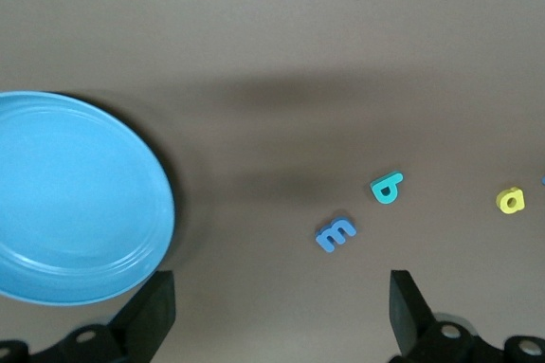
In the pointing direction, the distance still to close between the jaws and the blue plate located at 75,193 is 6.2 inches.
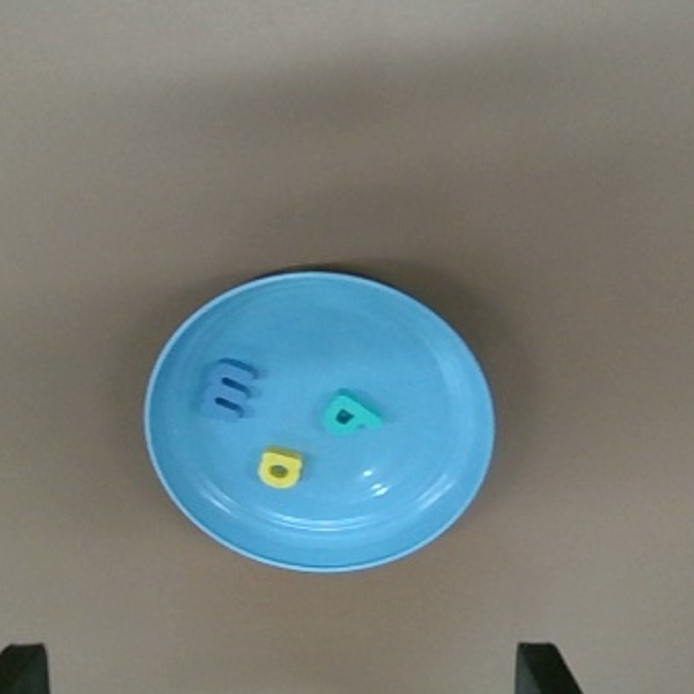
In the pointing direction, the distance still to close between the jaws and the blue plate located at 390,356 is 11.3 inches.
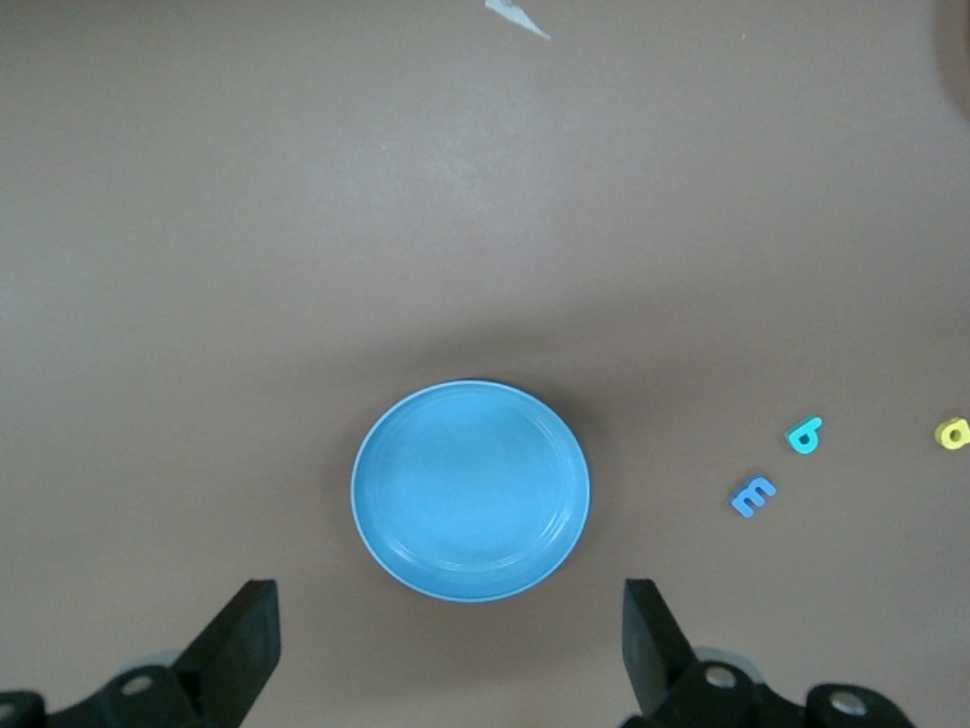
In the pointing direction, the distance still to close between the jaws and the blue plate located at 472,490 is 13.3 inches.
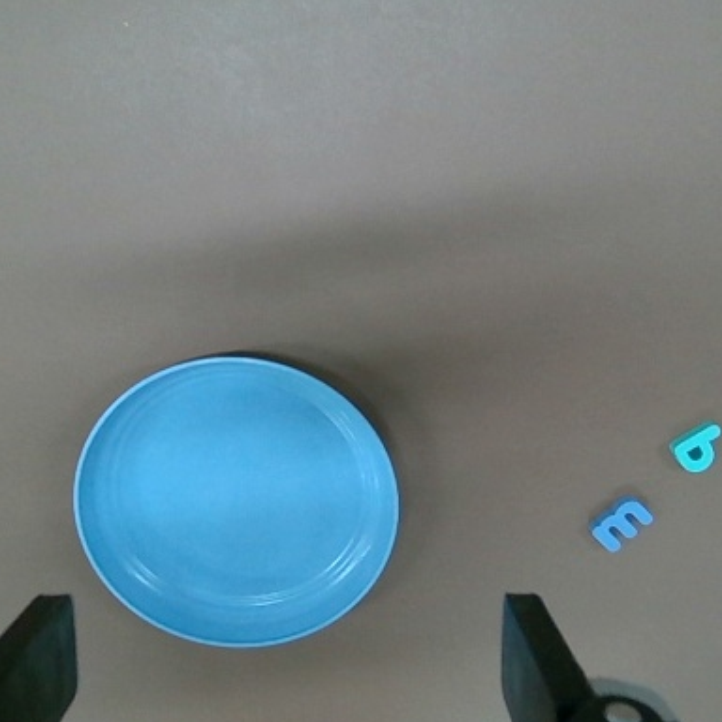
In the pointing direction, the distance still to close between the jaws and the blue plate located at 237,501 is 11.6 inches.
